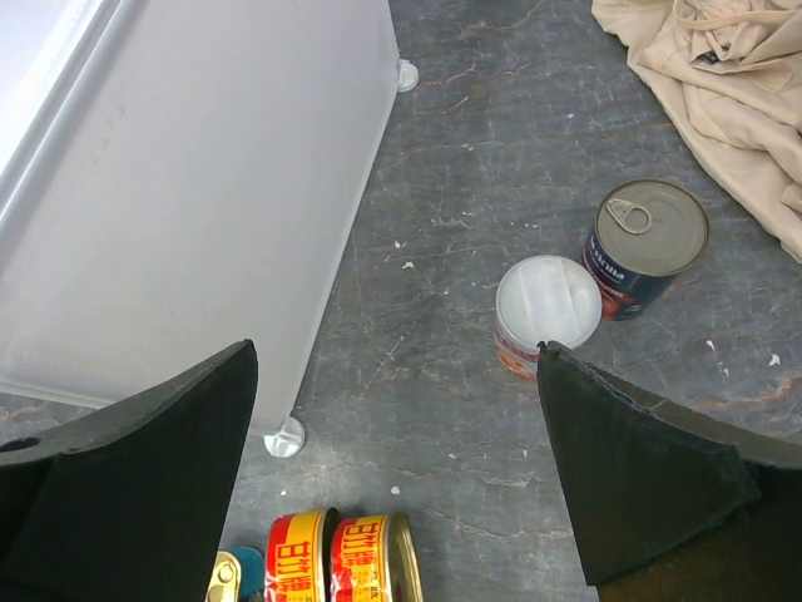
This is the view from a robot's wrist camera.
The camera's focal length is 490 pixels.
If the camera were rotated 180 degrees about its viewing axis, would the dark can at (649, 231) appear to the right of the gripper?
No.
Which image half, left or right, should the arm drop a lid in so it shares a side with the dark can at (649, 231)?
Right.
Is the pale plastic lid at (546, 297)'s pixel x-coordinate greater than half the image width?
Yes.
